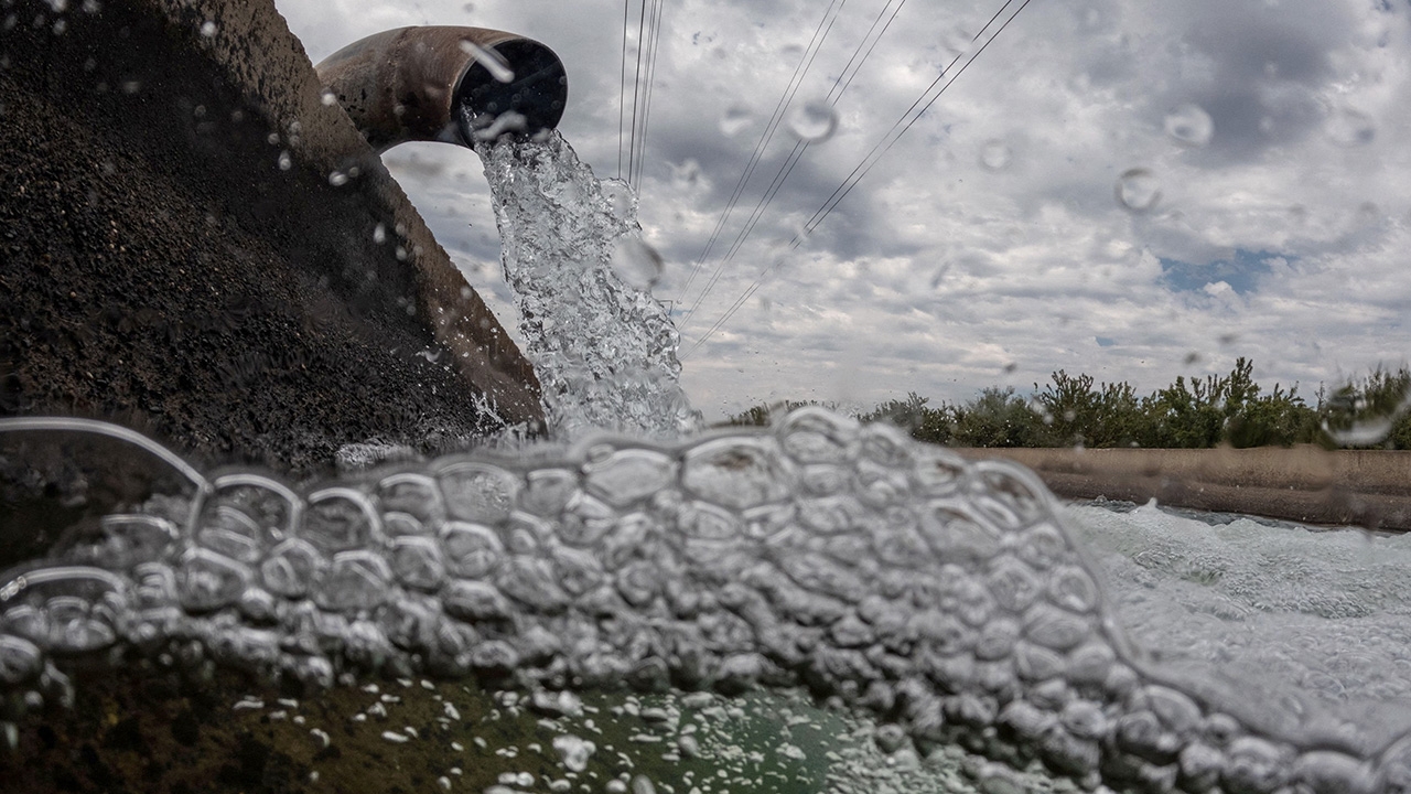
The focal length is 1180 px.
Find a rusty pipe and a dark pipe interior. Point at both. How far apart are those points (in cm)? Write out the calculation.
Rusty pipe: at (444, 84), depth ≈ 287.8 cm
Dark pipe interior: at (513, 95), depth ≈ 300.9 cm
Gap across the image ≈ 14.4 cm
Depth gap = 300.9 - 287.8 = 13.1 cm
Total distance = √(gap across the image² + depth gap²) = √(14.4² + 13.1²) = 19.5 cm
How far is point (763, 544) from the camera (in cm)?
111.1
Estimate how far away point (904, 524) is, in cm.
114.0
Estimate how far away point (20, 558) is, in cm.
112.0
